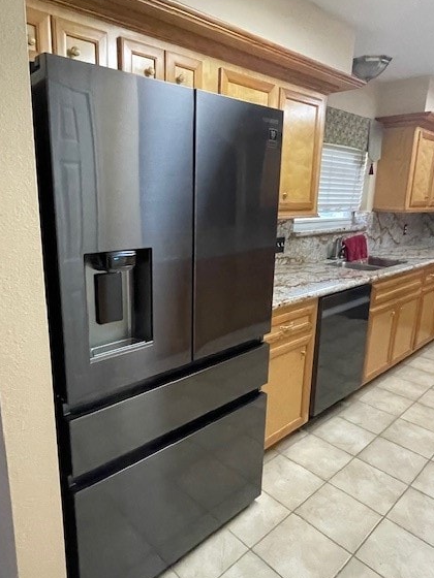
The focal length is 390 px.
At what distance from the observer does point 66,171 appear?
0.95m

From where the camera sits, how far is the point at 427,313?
3.64 m

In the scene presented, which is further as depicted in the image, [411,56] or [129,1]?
[411,56]

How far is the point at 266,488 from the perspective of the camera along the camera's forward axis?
79.8 inches

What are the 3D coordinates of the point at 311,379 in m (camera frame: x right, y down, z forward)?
(0.57, 0.55, 2.36)

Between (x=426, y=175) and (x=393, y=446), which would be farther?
(x=426, y=175)

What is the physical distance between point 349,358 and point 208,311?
5.22 feet

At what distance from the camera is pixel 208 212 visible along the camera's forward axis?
130 cm

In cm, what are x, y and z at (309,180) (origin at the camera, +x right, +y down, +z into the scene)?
(58, -69, 243)

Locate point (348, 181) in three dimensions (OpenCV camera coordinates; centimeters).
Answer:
(117, -96, 343)

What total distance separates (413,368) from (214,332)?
2.78 meters

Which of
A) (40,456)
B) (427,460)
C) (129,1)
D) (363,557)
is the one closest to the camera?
(40,456)

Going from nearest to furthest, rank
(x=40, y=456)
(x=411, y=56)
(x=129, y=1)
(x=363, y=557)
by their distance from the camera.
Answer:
(x=40, y=456), (x=129, y=1), (x=363, y=557), (x=411, y=56)

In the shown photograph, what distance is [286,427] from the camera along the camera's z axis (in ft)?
7.48

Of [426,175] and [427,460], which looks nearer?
[427,460]

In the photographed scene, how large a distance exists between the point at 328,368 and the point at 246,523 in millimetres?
1034

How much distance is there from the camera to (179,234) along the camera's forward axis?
1224 mm

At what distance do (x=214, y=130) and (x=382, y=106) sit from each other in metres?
2.98

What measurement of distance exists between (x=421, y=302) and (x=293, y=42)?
2.44 metres

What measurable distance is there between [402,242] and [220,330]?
365cm

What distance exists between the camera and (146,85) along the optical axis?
1.05 m

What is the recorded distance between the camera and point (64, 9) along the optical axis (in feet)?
4.28

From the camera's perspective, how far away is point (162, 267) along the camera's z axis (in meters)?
1.21
